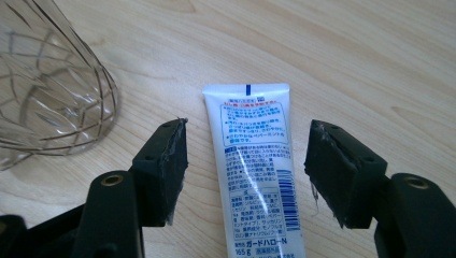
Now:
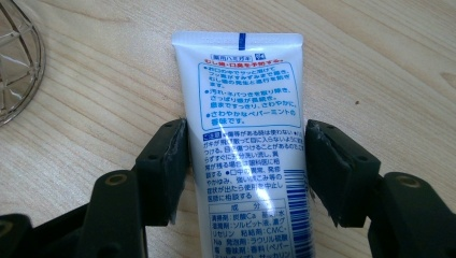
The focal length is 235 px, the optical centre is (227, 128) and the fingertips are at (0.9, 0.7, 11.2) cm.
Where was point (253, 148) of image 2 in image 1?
[256, 156]
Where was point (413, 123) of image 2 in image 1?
[373, 142]
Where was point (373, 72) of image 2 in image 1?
[342, 107]
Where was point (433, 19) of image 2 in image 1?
[382, 70]
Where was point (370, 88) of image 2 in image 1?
[340, 118]
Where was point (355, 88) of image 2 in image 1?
[329, 119]
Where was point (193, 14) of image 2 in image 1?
[215, 73]
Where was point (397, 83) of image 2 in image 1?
[360, 114]
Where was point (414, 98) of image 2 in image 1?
[373, 124]
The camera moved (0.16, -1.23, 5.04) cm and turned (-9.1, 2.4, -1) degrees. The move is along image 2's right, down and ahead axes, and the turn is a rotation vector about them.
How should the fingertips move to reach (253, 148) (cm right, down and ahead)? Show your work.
Same point in image 1: (256, 156)
Lens distortion: small
Corrected for the turn = (256, 156) rotated by (9.1, -2.4, 1) degrees = (246, 119)
Shift in y = 119 - 148 = -29 px
Pixels from centre = 119 - 128 = -9 px
Depth = (focal length × move down - pixels from centre × move ahead) / shift = (235 × (-1.23) - (-9) × 5.04) / (-29) = (-289.05 - (-45.36)) / (-29) = -243.69 / (-29) = 8.4 cm
Right of the camera = (x - centre x) × depth / focal length = (253 - 227) × 8.4 / 235 = 0.9 cm
Down from the camera = (y - centre y) × depth / focal length = (148 - 128) × 8.4 / 235 = 0.7 cm
Offset = (right, down, depth) - fingertips = (0.9, 0.7, 8.4) - (0.9, 0.7, 11.2) = (0.0, 0.0, -2.8) cm
Between the fingers? maybe
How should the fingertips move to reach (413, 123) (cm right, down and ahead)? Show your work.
Same point in image 1: (373, 142)
Lens distortion: small
Corrected for the turn = (373, 142) rotated by (9.1, -2.4, 1) degrees = (360, 107)
Shift in x = 360 - 413 = -53 px
Pixels from centre = 360 - 227 = 133 px
Depth = (focal length × move right - pixels from centre × move ahead) / shift = (235 × 0.16 - 133 × 5.04) / (-53) = (37.6 - 670.32) / (-53) = -632.72 / (-53) = 11.9 cm
Right of the camera = (x - centre x) × depth / focal length = (413 - 227) × 11.9 / 235 = 9.4 cm
Down from the camera = (y - centre y) × depth / focal length = (123 - 128) × 11.9 / 235 = -0.3 cm
Offset = (right, down, depth) - fingertips = (9.4, -0.3, 11.9) - (0.9, 0.7, 11.2) = (8.5, -1.0, 0.7) cm
Between the fingers? no
